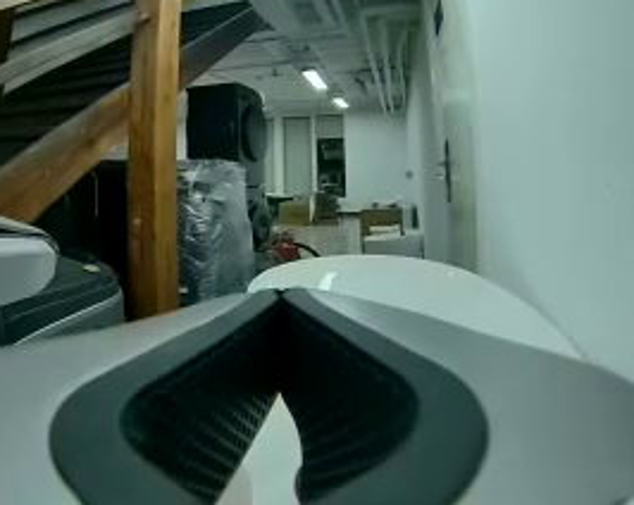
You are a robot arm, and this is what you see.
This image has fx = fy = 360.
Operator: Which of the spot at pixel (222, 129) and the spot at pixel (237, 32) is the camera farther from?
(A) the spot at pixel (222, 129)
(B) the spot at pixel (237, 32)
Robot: (A) the spot at pixel (222, 129)
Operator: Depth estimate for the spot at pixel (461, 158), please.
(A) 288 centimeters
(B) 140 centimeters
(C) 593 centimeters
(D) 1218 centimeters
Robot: (B) 140 centimeters
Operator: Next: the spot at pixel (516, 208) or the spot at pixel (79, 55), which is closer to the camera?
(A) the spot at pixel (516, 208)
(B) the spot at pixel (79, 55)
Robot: (A) the spot at pixel (516, 208)
